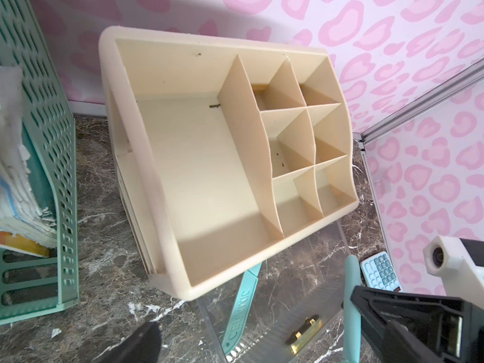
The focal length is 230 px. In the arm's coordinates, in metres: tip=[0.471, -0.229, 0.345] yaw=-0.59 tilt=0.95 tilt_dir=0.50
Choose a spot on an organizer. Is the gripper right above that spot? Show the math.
Organizer: at (229, 122)
Spot straight below the gripper: (155, 301)
Error right in the image ≈ 0.008 m
Error up in the image ≈ 0.157 m
Image right, in the arm's axes = (cos(yaw), sin(yaw)) = (cos(-0.59), sin(-0.59)) = (0.831, -0.556)
Image up, in the arm's axes = (-sin(yaw), cos(yaw)) = (0.556, 0.831)
Move = error right × image right + error up × image up = 0.008 × (0.831, -0.556) + 0.157 × (0.556, 0.831) = (0.094, 0.126) m
New position = tip + move = (0.471, -0.229) + (0.094, 0.126) = (0.565, -0.103) m
Distance to move = √(0.094² + 0.126²) = 0.157 m
Lined up (within 0.02 m)? 0.157 ≥ 0.02, so no
